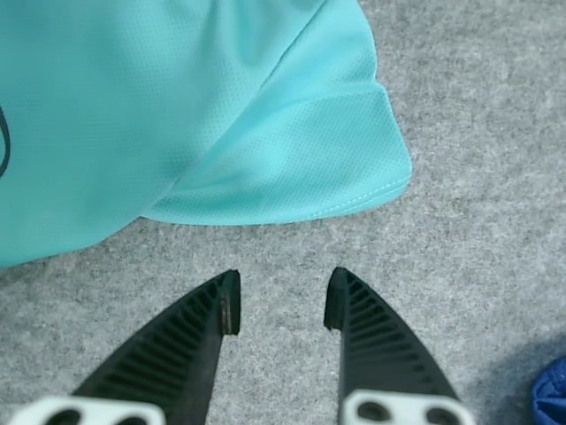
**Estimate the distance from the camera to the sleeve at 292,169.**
I'd estimate 18.2cm.

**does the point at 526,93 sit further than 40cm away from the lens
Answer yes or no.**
no

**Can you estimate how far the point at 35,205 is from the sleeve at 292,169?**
About 11.6cm apart.

